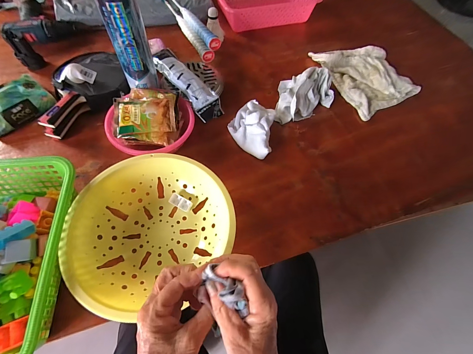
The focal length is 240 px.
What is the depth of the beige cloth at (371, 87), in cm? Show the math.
Edges: (309, 52), (366, 121)
Actual size ≈ 24.1 cm
Size in pixels = √((366 - 309)² + (121 - 52)²) = 89 px
Distance = focal length × actual size / size in pixels = 240 × 24.1 / 89 = 65.0 cm
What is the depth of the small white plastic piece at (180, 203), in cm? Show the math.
Edges: (170, 196), (190, 208)
Actual size ≈ 4.3 cm
Size in pixels = √((190 - 170)² + (208 - 196)²) = 23 px
Distance = focal length × actual size / size in pixels = 240 × 4.3 / 23 = 44.9 cm
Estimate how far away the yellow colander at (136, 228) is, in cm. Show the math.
Edges: (67, 288), (218, 177)
Actual size ≈ 31.1 cm
Size in pixels = √((218 - 67)² + (288 - 177)²) = 187 px
Distance = focal length × actual size / size in pixels = 240 × 31.1 / 187 = 39.9 cm
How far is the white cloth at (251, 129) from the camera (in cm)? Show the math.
Edges: (227, 125), (271, 150)
Actual size ≈ 11.1 cm
Size in pixels = √((271 - 227)² + (150 - 125)²) = 51 px
Distance = focal length × actual size / size in pixels = 240 × 11.1 / 51 = 52.2 cm
